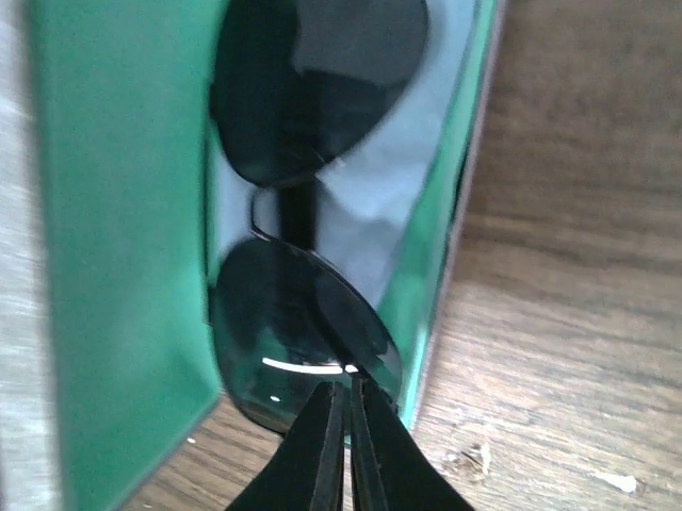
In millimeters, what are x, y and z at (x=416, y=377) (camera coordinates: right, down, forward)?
(25, 39, 134)

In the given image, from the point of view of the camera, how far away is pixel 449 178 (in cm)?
11.5

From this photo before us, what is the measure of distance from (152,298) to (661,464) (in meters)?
0.144

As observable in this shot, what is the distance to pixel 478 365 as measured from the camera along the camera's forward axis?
0.126m

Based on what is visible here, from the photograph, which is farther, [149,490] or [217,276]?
[149,490]

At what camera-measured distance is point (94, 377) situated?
0.316ft

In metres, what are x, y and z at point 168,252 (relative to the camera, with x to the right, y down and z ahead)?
(-0.047, -0.001, 0.114)

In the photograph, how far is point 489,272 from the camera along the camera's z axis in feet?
0.390

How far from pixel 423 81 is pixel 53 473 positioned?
124 mm

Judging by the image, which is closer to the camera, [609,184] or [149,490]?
[609,184]

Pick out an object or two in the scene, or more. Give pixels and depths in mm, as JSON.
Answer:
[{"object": "sunglasses", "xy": [287, 320], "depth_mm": 117}]

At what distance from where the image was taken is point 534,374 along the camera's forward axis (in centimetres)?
12.0

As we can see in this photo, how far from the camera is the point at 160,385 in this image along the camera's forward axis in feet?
0.391

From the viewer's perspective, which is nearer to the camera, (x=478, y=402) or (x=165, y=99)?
(x=165, y=99)

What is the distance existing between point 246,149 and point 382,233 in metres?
0.045

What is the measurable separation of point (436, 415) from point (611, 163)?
90mm

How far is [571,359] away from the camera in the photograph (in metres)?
0.115

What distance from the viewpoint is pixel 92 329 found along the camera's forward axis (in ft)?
0.308
